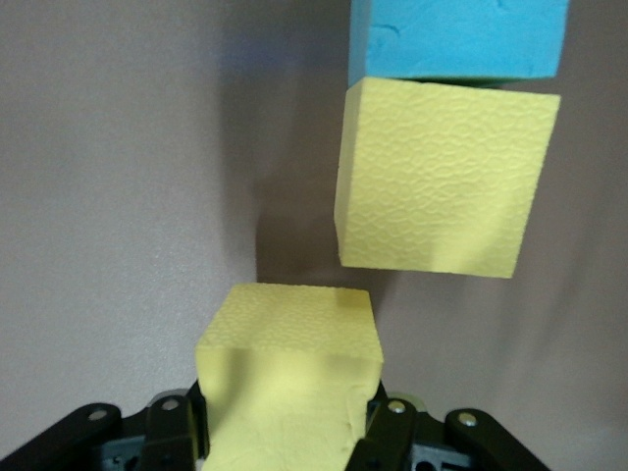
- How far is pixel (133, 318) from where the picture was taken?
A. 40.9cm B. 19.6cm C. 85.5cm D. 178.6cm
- B. 19.6cm
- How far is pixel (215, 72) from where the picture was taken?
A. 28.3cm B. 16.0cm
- B. 16.0cm
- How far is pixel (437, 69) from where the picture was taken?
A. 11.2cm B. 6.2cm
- A. 11.2cm
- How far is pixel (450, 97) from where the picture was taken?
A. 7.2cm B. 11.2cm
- B. 11.2cm
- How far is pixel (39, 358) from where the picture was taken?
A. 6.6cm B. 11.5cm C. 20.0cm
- C. 20.0cm
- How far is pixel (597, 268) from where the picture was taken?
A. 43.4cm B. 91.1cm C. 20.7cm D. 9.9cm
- C. 20.7cm
